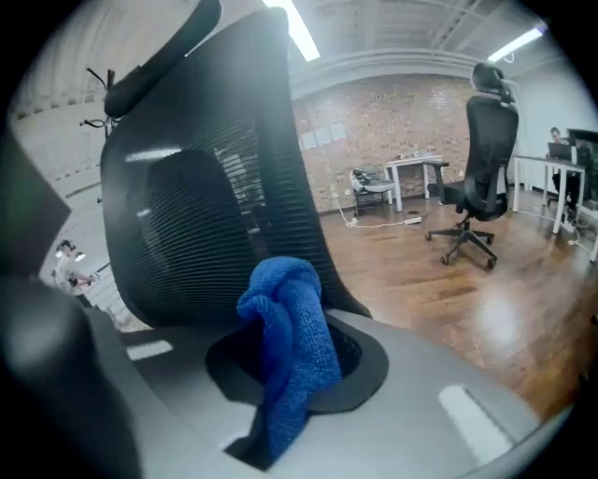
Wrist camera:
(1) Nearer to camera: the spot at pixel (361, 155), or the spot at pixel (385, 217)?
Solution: spot at pixel (385, 217)
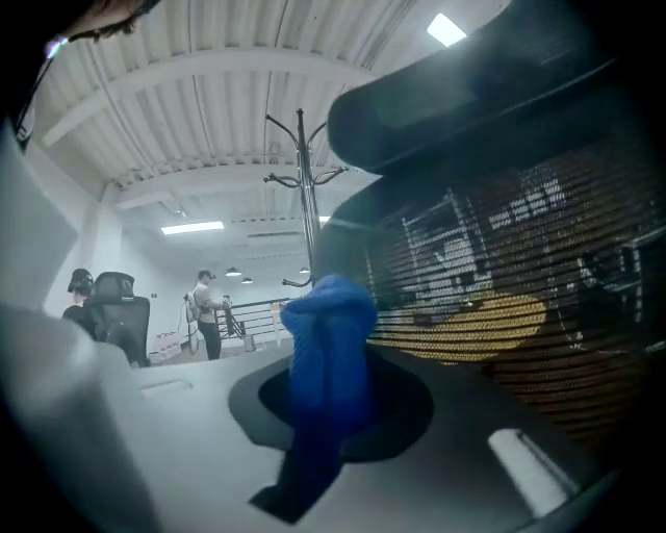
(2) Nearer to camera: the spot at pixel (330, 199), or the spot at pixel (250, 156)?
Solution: spot at pixel (250, 156)
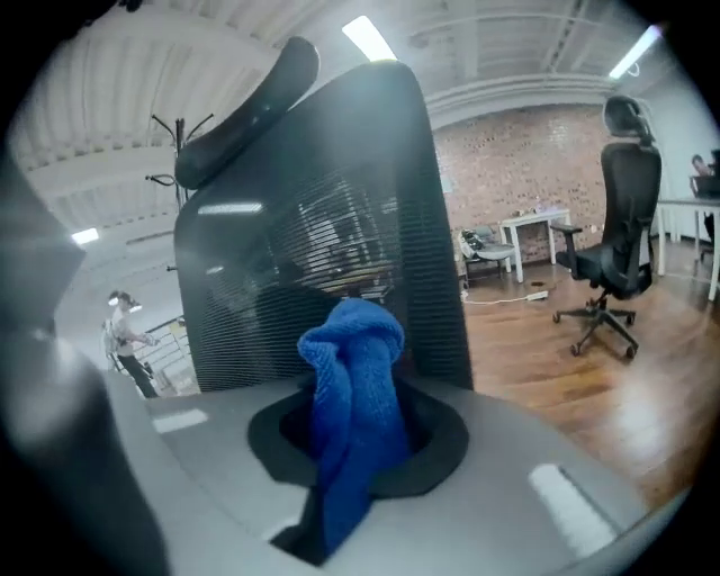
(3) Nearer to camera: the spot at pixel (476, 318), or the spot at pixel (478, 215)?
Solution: spot at pixel (476, 318)
